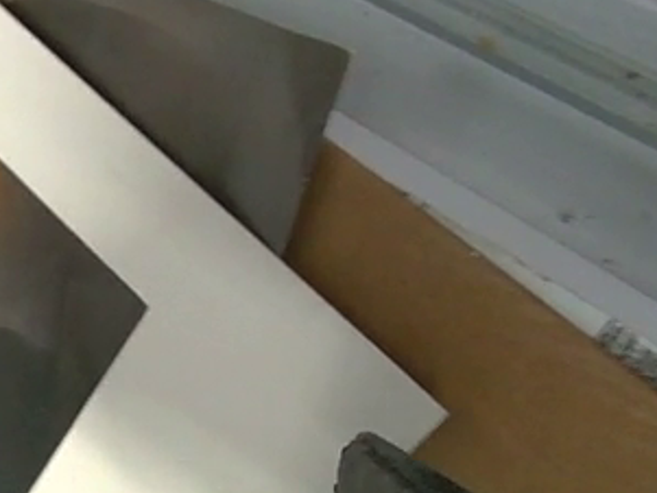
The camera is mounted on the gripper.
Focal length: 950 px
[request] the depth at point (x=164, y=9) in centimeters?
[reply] 16.0
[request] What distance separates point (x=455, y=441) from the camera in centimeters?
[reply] 15.6
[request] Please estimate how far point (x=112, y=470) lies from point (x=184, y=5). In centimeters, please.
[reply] 9.2
